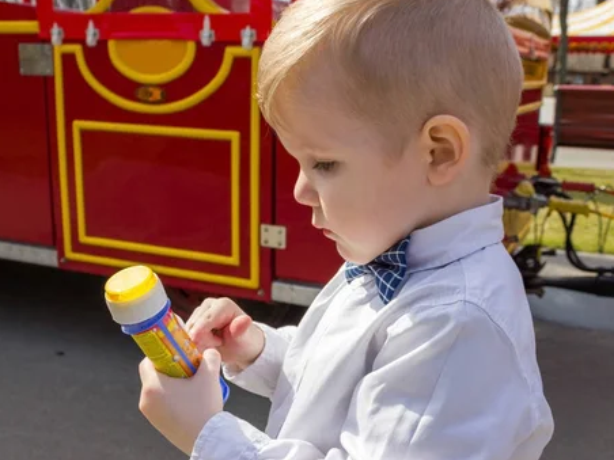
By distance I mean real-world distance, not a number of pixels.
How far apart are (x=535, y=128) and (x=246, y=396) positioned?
90.5 inches

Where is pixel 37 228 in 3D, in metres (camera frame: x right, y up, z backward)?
(-1.18, 0.01, -3.48)

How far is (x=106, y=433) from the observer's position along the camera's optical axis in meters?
2.72

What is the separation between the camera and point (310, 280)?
2982 millimetres

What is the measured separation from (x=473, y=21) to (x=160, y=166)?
237 centimetres

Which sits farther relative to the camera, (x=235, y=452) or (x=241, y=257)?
(x=241, y=257)

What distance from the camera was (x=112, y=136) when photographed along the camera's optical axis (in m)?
3.18

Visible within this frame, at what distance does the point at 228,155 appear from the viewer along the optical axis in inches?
118

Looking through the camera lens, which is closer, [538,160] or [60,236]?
[60,236]

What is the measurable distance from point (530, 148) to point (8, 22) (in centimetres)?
263

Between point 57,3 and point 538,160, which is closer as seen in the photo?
point 57,3

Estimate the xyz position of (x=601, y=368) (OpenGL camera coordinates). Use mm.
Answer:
(1293, -609, -3417)

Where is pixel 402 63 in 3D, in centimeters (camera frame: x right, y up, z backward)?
(10, 18, -84)

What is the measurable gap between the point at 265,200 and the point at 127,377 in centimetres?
94

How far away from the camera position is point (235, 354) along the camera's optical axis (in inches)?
48.9

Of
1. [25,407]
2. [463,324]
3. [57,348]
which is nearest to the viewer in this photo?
[463,324]

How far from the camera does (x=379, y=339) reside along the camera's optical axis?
94cm

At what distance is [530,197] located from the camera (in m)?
3.37

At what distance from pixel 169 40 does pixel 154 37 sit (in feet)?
0.20

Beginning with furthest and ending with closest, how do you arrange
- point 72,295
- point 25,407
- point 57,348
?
point 72,295 > point 57,348 > point 25,407

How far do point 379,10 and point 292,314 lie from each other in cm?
276

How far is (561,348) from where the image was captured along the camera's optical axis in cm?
367

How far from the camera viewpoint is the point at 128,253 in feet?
10.7
